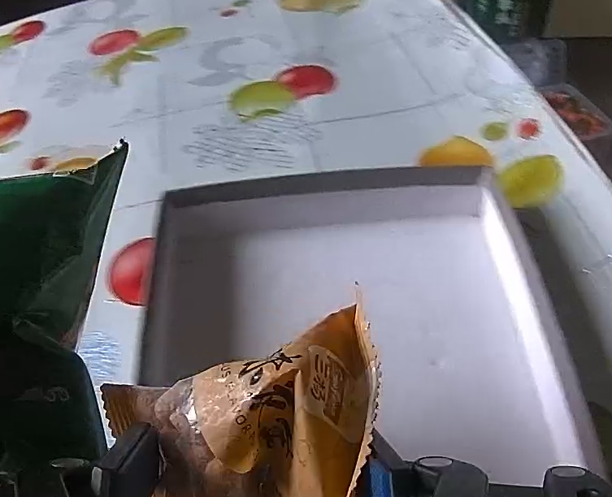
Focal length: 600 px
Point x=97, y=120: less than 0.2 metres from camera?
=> nope
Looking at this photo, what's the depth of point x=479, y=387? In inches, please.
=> 11.1 inches or so.
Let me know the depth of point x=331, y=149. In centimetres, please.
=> 42.2 centimetres.
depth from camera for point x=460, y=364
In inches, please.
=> 11.5 inches or so.
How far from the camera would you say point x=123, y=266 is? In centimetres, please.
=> Somewhere near 36.2 centimetres.
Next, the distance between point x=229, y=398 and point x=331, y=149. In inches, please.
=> ~12.5 inches
